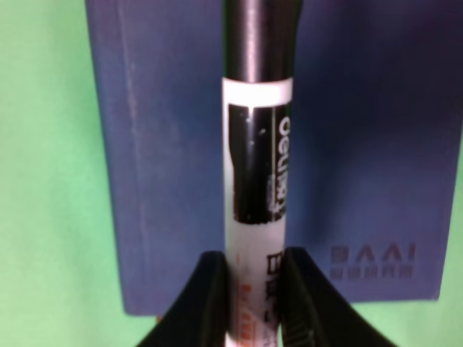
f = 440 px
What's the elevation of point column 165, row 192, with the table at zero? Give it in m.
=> 0.017m.
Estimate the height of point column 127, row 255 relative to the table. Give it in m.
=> 0.016m.
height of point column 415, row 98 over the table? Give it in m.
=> 0.016m.
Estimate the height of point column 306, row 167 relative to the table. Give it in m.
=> 0.017m.
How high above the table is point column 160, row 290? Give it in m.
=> 0.015m.
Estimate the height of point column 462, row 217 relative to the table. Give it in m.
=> 0.000m.
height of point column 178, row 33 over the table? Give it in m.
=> 0.018m.
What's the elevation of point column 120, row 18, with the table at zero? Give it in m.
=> 0.017m.
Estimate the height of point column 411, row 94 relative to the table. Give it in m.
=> 0.016m.
